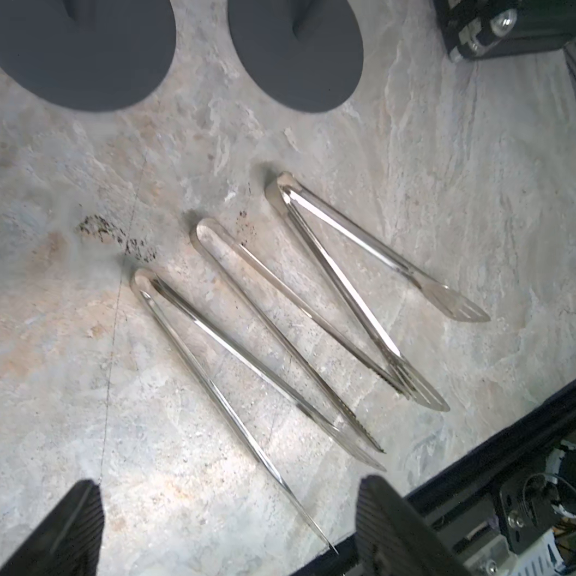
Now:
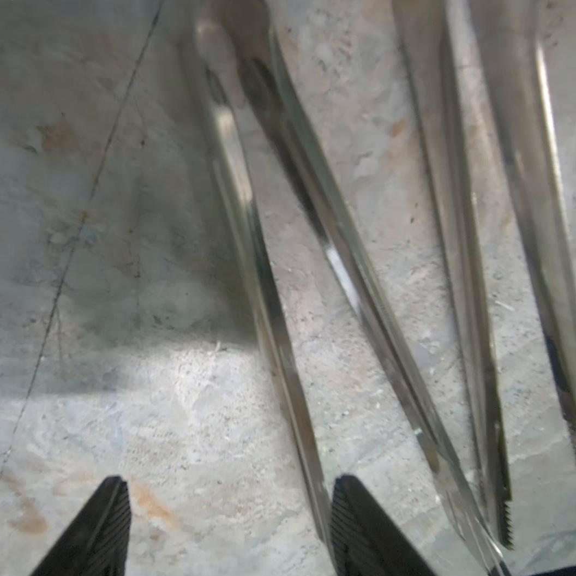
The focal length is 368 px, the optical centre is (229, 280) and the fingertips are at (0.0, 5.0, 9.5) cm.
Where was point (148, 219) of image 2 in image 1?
[135, 345]
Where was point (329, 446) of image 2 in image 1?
[253, 424]
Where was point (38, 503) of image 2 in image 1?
[119, 507]
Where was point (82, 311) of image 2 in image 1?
[119, 392]
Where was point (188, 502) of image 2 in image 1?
[194, 483]
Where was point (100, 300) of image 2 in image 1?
[125, 385]
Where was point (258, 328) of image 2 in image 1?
[193, 374]
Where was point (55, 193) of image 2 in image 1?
[100, 349]
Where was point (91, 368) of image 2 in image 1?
[128, 418]
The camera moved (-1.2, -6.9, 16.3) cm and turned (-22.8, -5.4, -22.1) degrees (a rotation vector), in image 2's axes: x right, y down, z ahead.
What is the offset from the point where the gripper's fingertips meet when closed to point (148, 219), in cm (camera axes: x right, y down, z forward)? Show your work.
Match in image 1: (135, 345)
Lens distortion: small, but non-square pixels can throw off triangulation
Depth ≈ 10.4 cm
Right of the camera = (x − centre x) × depth ÷ focal length = (148 − 229) × 10.4 ÷ 368 = -2.3 cm
Down from the camera = (y − centre y) × depth ÷ focal length = (219 − 280) × 10.4 ÷ 368 = -1.7 cm
From the fingertips = (right, down, depth) − fingertips = (-2.3, -1.7, 10.4) − (0.0, 5.0, 9.5) = (-2.3, -6.7, 0.9) cm
Is that point where the fingertips would close? no
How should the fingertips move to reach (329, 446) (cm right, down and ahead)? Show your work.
Match in image 1: (253, 424)
Lens distortion: small
Corrected for the turn = (253, 424) rotated by (22.8, 5.4, 22.1) degrees = (259, 279)
Shift in y = 279 − 446 = -167 px
Pixels from centre = 279 − 280 = -1 px
Depth = (focal length × move down − pixels from centre × move ahead) ÷ shift = (368 × (-6.9) − (-1) × 16.3) ÷ (-167) = (-2539.2 − (-16.3)) ÷ (-167) = -2522.9 ÷ (-167) = 15.1 cm
Right of the camera ≈ 4.1 cm
Down from the camera ≈ 6.4 cm
From the fingertips = (right, down, depth) − fingertips = (4.1, 6.4, 15.1) − (0.0, 5.0, 9.5) = (4.1, 1.4, 5.6) cm
Is that point where the fingertips would close? no
